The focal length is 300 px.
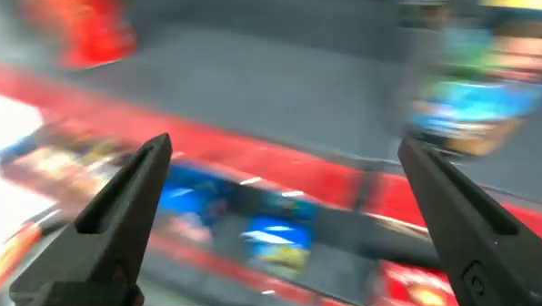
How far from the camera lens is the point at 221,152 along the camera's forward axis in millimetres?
268

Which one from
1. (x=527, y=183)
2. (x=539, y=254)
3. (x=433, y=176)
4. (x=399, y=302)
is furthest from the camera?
(x=399, y=302)

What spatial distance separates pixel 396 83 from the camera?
0.293 m

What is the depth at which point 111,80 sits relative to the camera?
0.309 meters

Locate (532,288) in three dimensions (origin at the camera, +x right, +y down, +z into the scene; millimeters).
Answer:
(56, 29, 65)

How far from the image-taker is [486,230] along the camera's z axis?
3.13 inches

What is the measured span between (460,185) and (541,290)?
0.121 ft

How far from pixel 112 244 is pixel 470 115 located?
0.217 m

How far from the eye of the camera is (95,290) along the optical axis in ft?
0.201

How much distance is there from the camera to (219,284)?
0.593 meters

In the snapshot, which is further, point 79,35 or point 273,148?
point 79,35

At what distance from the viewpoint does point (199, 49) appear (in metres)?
0.338

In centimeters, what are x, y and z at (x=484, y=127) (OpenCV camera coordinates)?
(14.5, -1.8, 20.4)

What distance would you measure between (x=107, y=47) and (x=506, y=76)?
356mm

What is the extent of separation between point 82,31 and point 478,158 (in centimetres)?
38.7

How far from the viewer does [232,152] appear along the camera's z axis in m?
0.265

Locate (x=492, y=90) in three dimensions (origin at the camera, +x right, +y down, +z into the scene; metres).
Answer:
(0.135, -0.038, 0.183)

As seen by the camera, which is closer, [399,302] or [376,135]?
[376,135]

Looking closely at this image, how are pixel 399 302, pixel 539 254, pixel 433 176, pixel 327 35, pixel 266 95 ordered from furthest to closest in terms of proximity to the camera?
pixel 399 302 > pixel 327 35 > pixel 266 95 > pixel 433 176 > pixel 539 254

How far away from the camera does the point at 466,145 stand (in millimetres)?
217

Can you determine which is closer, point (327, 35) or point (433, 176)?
point (433, 176)

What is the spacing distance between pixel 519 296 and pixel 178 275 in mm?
653

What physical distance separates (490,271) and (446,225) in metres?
0.020
